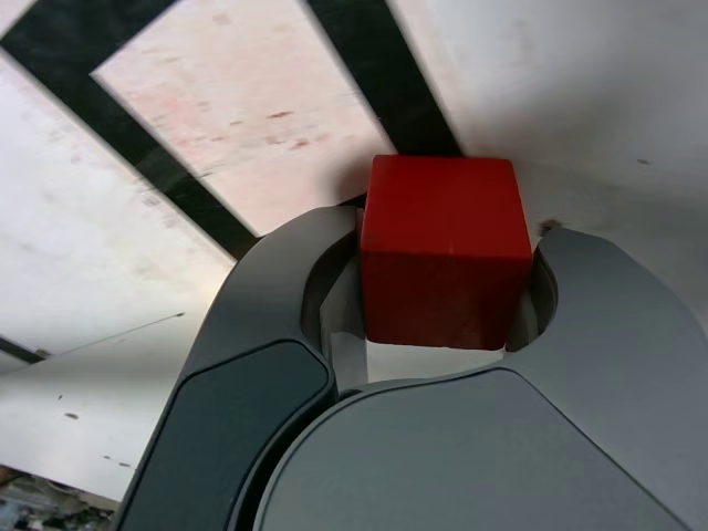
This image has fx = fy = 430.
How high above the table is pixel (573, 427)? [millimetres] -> Roughly 85 mm.
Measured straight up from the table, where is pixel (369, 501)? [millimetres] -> Roughly 96 mm.
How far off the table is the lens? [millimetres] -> Roughly 109 mm.
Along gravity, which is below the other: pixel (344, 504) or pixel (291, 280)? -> Pixel (291, 280).
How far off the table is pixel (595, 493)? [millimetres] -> Roughly 94 mm.
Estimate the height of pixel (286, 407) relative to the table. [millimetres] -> Roughly 83 mm.
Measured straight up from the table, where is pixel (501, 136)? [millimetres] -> Roughly 0 mm.
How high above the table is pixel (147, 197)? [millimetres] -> Roughly 0 mm.
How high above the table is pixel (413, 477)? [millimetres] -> Roughly 93 mm.
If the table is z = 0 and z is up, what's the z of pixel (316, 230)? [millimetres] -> Roughly 34 mm.
